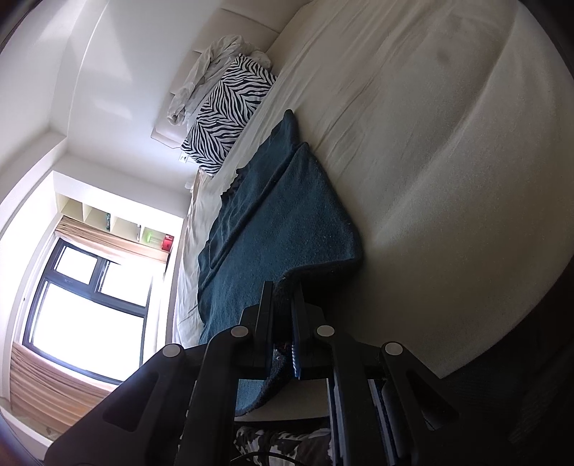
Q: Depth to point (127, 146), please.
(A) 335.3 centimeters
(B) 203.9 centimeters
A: B
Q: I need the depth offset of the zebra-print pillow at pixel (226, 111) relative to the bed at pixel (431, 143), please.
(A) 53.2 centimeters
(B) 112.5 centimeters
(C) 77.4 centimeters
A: C
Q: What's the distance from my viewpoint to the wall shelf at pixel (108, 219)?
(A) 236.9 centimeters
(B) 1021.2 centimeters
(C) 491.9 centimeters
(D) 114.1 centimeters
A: A
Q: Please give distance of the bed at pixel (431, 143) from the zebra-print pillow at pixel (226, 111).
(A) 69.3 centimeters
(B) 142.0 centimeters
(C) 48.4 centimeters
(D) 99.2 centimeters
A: D
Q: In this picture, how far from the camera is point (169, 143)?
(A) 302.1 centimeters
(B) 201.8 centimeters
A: B
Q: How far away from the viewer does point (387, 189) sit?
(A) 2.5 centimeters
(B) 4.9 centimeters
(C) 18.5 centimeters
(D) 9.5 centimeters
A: C
